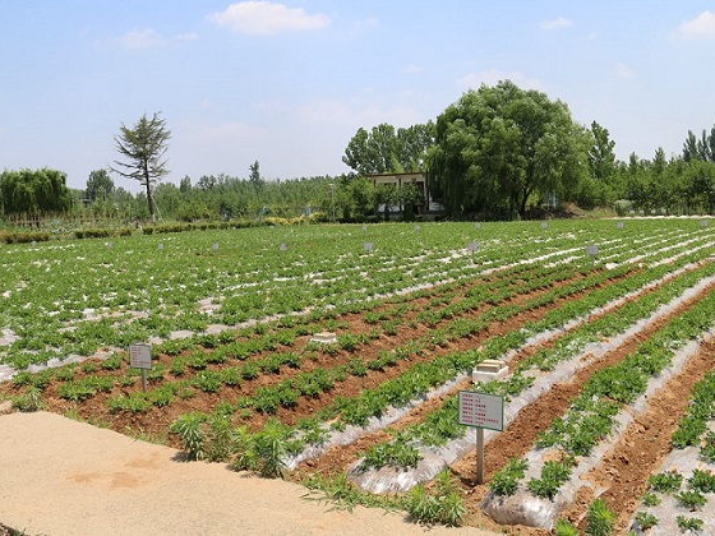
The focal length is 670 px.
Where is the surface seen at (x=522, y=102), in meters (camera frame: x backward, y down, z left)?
(-57.90, -14.47, -14.48)

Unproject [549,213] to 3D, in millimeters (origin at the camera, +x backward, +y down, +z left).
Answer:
(-62345, -5122, -18141)

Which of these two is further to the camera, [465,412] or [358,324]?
[358,324]

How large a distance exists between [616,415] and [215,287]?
12021 millimetres

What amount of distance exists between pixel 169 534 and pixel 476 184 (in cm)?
5436

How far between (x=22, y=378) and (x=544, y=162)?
52419mm

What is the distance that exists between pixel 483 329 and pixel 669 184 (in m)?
61.4

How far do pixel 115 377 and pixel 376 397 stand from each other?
4050 mm

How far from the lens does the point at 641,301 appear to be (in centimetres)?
1357

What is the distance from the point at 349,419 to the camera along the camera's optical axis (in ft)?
24.3

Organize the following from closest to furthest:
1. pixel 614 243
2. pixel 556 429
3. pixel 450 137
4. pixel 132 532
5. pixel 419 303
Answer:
pixel 132 532 → pixel 556 429 → pixel 419 303 → pixel 614 243 → pixel 450 137

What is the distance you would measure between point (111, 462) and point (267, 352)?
165 inches

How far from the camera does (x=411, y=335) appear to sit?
11982 millimetres

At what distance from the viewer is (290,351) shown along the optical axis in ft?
34.9

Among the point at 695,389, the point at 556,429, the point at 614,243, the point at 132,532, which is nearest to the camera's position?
the point at 132,532

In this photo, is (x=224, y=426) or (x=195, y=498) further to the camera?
(x=224, y=426)

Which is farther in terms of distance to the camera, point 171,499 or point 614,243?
point 614,243

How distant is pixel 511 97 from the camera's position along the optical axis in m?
60.8

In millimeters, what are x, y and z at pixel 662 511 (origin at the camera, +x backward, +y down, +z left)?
(-5178, 1917, -2400)

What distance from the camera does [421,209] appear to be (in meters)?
66.6

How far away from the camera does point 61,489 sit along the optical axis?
19.7ft

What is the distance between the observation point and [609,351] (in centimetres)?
1052

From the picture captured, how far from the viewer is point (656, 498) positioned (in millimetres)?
5322
